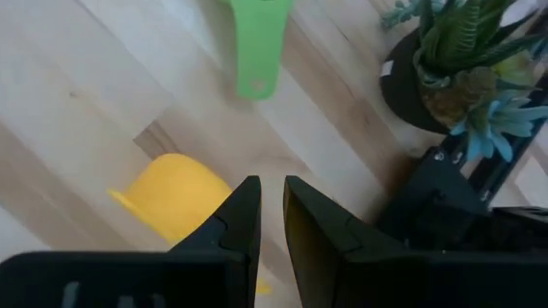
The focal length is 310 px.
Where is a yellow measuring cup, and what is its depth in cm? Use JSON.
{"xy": [177, 197], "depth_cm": 18.0}
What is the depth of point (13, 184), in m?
0.210
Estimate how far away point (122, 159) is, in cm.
23.1
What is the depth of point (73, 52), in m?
0.219
